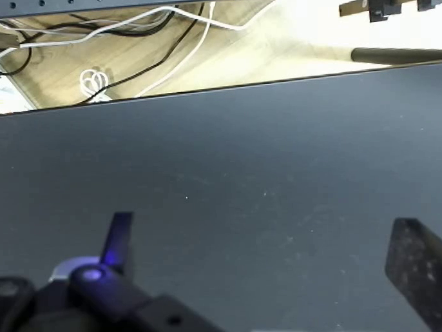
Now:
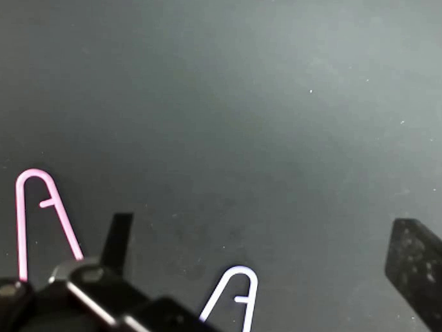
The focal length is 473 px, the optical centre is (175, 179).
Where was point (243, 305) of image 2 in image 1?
out of view
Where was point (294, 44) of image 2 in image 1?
[158, 171]
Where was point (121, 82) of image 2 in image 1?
[47, 240]
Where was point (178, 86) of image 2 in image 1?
[88, 228]
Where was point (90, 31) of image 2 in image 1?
[10, 215]
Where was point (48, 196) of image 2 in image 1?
hidden
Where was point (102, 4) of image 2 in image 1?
[11, 195]
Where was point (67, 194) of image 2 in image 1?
hidden
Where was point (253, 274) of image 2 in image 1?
hidden
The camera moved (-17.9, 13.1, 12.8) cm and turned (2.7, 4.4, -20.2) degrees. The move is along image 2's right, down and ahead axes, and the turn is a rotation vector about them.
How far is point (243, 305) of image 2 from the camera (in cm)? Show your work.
Match in image 1: out of view, so can't triangulate
Estimated depth ≈ 51.9 cm
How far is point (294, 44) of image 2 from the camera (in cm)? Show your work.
Match in image 1: (158, 171)
Lens distortion: small
With the camera's turn undone = (158, 171) rotated by (-2.7, -4.4, 20.2) degrees = (122, 181)
Parallax in x = 122 - 294 = -172 px
Pixels from centre = 122 - 175 = -53 px
Depth = (focal length * move right - pixels from centre * move ahead) / parallax = (473 * (-17.9) - (-53) * 12.8) / (-172) = (-8466.7 - (-678.4)) / (-172) = -7788.3 / (-172) = 45.3 cm
